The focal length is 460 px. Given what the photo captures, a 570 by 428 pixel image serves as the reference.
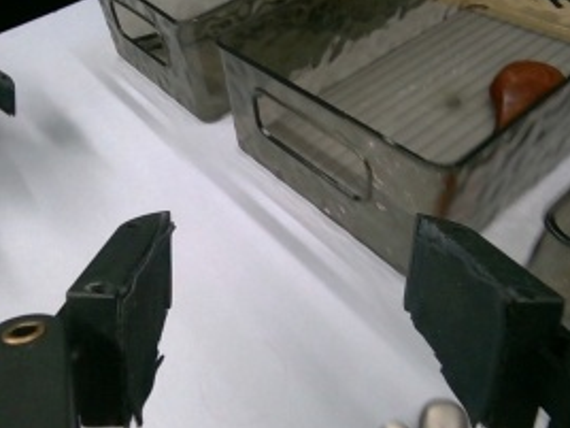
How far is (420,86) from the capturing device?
33.4 cm

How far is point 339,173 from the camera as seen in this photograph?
0.282m

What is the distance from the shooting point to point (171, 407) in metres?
0.198

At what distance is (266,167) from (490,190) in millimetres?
126

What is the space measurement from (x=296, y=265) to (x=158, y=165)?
12.4cm

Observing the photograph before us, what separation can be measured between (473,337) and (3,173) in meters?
0.332

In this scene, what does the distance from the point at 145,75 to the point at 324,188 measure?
0.208 metres

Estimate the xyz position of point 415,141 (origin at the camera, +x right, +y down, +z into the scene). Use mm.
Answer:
(80, -45, 295)

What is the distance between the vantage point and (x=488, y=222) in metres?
0.245

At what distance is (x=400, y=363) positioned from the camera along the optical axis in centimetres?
20.4

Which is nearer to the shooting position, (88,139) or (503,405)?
(503,405)

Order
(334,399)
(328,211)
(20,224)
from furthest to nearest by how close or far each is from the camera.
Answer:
(20,224)
(328,211)
(334,399)

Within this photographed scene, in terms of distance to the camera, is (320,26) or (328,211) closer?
(328,211)

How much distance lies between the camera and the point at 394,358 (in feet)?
0.675

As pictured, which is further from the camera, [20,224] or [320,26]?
[320,26]

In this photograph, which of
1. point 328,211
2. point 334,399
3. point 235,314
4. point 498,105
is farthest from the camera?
point 498,105

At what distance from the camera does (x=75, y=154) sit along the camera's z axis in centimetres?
31.7

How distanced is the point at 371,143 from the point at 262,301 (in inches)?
3.66

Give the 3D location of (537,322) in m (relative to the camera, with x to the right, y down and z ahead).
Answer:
(0.037, 0.016, 0.071)

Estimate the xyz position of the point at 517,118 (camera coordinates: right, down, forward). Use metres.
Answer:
(0.091, -0.038, 0.189)

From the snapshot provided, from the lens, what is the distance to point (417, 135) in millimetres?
299

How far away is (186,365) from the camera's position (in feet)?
0.688

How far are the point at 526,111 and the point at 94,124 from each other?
0.929 feet
